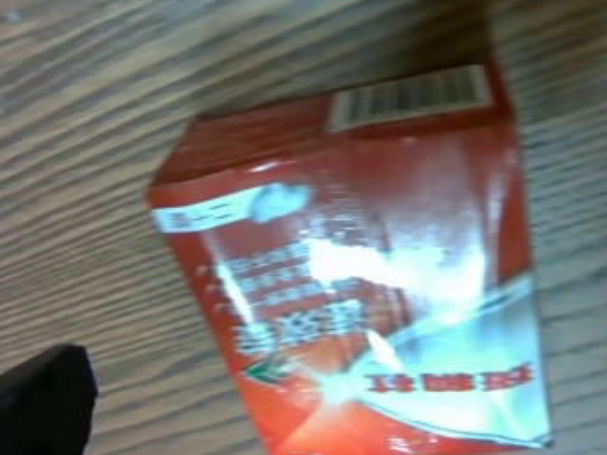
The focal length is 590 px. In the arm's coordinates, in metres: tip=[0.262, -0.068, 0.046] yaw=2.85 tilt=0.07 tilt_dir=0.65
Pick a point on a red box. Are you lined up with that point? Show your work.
Red box: pixel (353, 277)
Going straight down, the gripper lands at: (368, 278)
Gap right in the image ≈ -0.003 m
Gap up in the image ≈ 0.000 m
Image right, in the arm's axes = (cos(yaw), sin(yaw)) = (cos(2.85), sin(2.85)) = (-0.958, 0.287)
Image up, in the arm's axes = (-sin(yaw), cos(yaw)) = (-0.287, -0.958)
Move = gap right × image right + gap up × image up = -0.003 × (-0.958, 0.287) + 0.000 × (-0.287, -0.958) = (0.003, -0.001) m
Goal = tip + move = (0.262, -0.068) + (0.003, -0.001) = (0.265, -0.069) m
Distance to move = √(0.003² + (-0.001)²) = 0.003 m
Lined up (within 0.02 m)? 0.003 < 0.02, so yes
